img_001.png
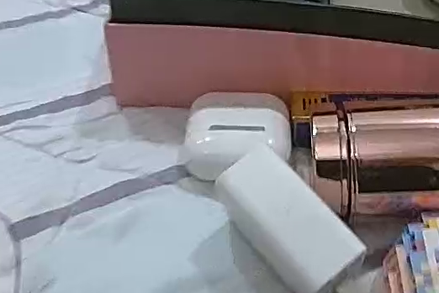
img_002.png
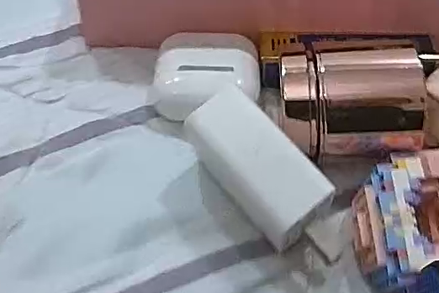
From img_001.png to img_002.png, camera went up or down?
Down.
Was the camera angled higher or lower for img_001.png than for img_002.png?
Higher.
